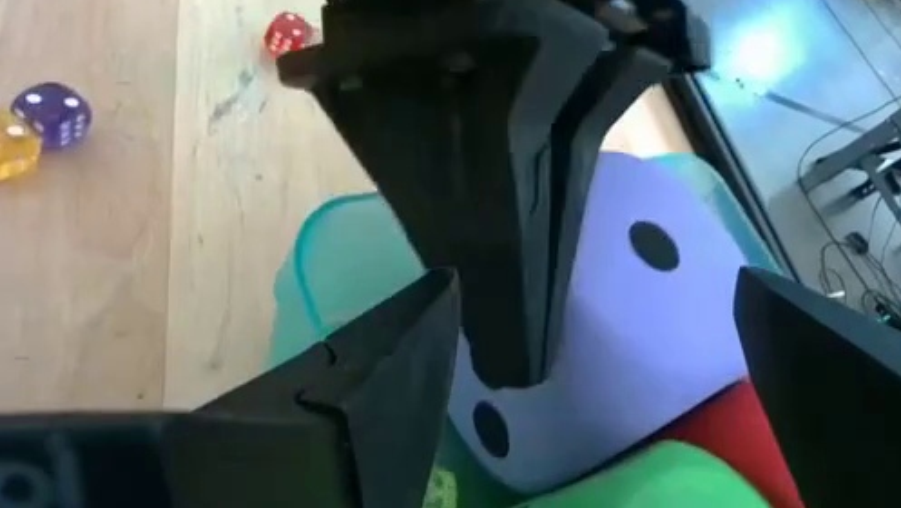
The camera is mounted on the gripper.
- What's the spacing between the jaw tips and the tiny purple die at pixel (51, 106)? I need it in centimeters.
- 16.9cm
